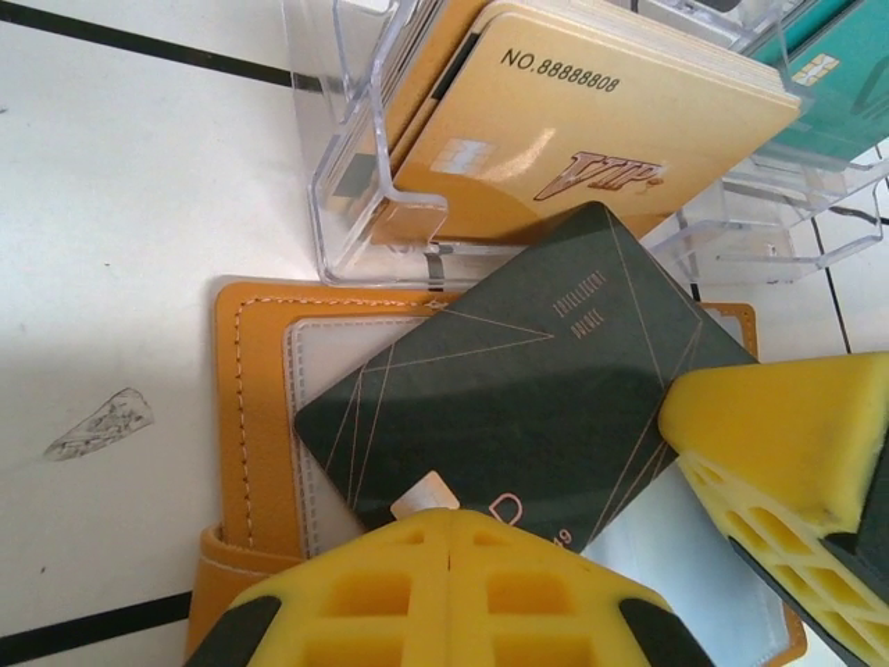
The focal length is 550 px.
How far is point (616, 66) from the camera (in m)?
0.089
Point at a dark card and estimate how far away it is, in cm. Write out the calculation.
Location: (522, 396)
Opposite edges: (456, 301), (612, 518)
Size in the image = sqrt((612 - 456)^2 + (518 - 301)^2) = 267 px
True size: about 5.3 cm
Distance from the camera = focal length * true size / size in the image = 550 * 5.3 / 267 = 10.9 cm
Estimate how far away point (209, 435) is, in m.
0.093
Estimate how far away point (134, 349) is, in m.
0.090
